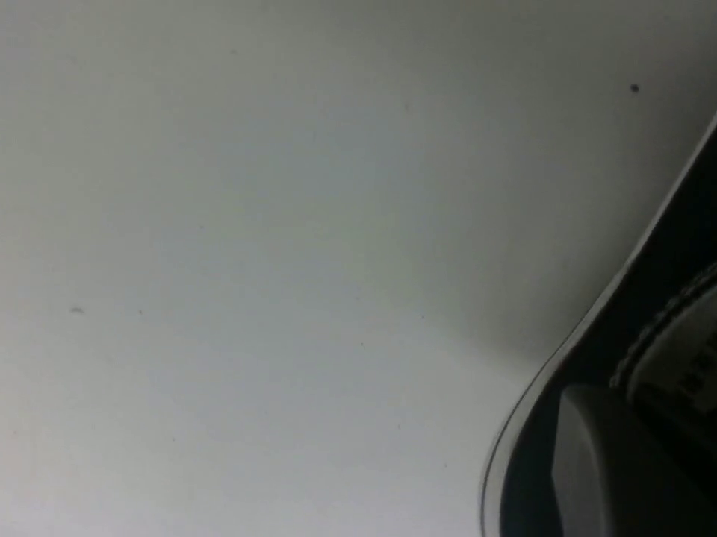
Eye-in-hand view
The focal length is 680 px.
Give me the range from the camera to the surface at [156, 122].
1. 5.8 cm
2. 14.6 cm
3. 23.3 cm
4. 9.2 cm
3. 23.3 cm

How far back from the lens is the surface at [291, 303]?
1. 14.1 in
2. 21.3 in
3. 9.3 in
3. 9.3 in

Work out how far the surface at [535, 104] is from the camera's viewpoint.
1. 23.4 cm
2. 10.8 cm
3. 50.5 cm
1. 23.4 cm

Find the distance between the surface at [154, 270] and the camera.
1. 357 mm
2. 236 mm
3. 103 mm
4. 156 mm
2. 236 mm

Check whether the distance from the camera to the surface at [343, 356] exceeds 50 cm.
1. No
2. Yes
1. No

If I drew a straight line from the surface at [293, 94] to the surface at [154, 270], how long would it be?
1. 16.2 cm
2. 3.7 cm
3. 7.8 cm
3. 7.8 cm

